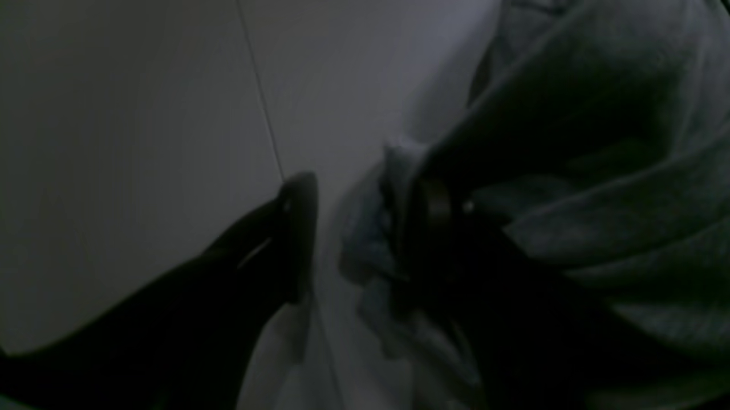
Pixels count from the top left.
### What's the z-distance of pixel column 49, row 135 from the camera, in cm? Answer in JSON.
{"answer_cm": 16.2}

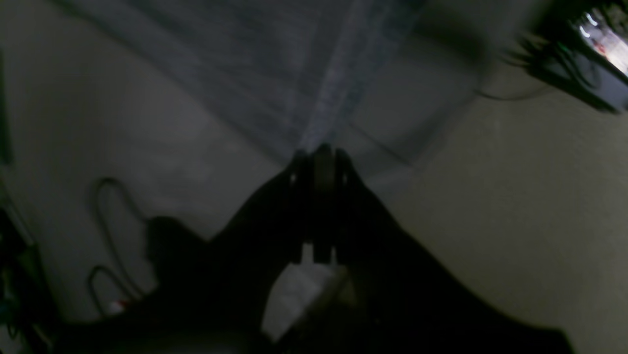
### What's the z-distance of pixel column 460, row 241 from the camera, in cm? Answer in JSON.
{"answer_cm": 86.1}

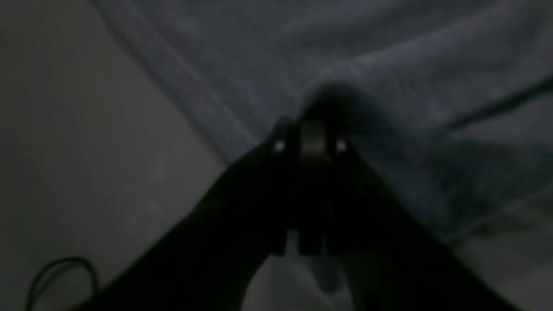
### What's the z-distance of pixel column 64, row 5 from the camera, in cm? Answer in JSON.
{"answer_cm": 30.1}

